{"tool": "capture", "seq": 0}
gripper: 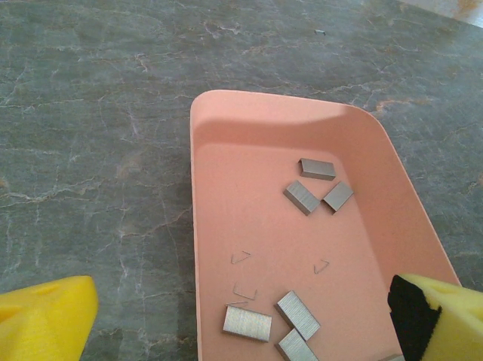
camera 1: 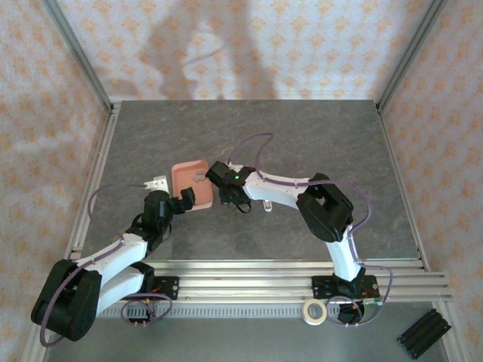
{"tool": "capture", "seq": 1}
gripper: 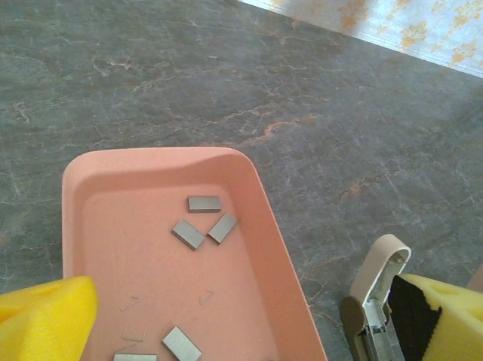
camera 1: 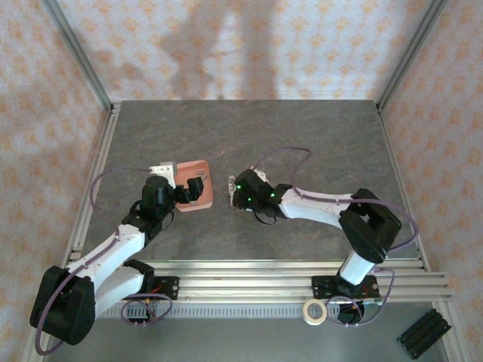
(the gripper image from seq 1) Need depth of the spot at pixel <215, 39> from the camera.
15.3 inches

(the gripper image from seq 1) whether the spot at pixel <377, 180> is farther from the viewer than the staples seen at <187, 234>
yes

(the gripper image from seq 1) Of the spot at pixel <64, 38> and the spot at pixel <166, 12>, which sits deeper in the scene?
the spot at pixel <166, 12>

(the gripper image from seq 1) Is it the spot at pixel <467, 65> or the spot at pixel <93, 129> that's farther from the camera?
the spot at pixel <467, 65>

